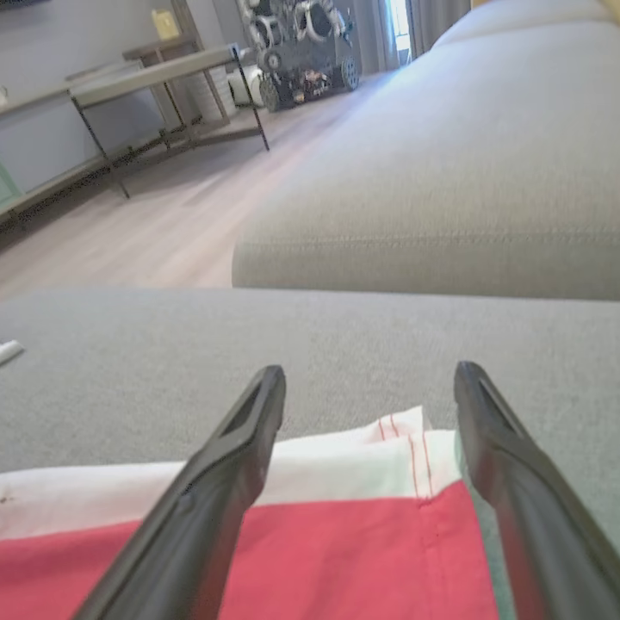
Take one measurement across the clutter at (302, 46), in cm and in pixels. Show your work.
Actual size: about 67.0 cm
Opposite edges: (256, 56), (351, 36)
Size in the image = sqrt((351 - 256)^2 + (56 - 36)^2) = 97 px
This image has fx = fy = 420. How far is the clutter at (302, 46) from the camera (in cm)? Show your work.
Distance from the camera = focal length * actual size / size in the image = 420 * 67.0 / 97 = 290.1 cm
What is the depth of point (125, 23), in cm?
262.6
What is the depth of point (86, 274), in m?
1.427
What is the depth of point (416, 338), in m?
0.232
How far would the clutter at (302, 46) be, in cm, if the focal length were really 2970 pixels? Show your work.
Distance from the camera = focal length * actual size / size in the image = 2970 * 67.0 / 97 = 2051.4 cm
